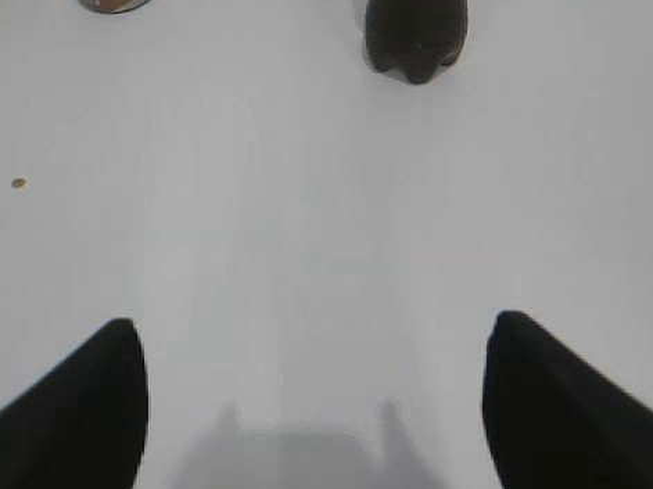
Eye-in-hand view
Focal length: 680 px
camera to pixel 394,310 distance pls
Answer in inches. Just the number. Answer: 12.4
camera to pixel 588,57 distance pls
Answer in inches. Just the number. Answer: 15.9
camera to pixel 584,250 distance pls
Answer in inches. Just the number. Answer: 13.0
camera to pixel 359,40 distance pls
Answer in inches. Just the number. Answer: 16.5
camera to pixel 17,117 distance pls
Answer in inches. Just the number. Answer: 15.3
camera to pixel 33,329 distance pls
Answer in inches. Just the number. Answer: 12.3
